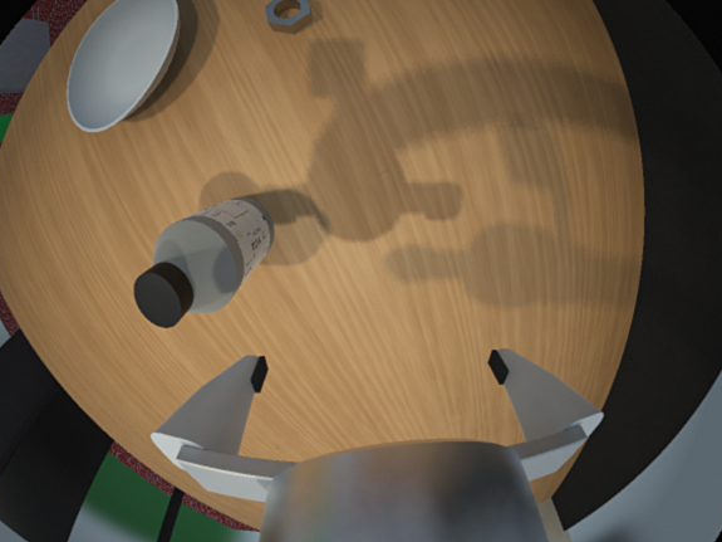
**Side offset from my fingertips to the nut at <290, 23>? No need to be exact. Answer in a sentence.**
It comes to 0.06 metres left.

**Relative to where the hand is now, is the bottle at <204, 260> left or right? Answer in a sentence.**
For the bottle at <204, 260>, it's left.

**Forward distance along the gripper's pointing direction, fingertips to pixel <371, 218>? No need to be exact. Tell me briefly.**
0.14 metres from the fingertips.

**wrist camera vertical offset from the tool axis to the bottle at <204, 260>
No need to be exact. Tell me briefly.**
0.03 metres up in the tool frame.

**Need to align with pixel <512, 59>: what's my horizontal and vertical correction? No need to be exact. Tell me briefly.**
Approximately 0.12 metres right and 0.19 metres up.

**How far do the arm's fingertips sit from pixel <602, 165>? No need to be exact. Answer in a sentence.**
Pixel <602, 165> is 0.31 metres away.

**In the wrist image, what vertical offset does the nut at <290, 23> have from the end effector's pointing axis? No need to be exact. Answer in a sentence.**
That's 0.19 metres up, gripper frame.

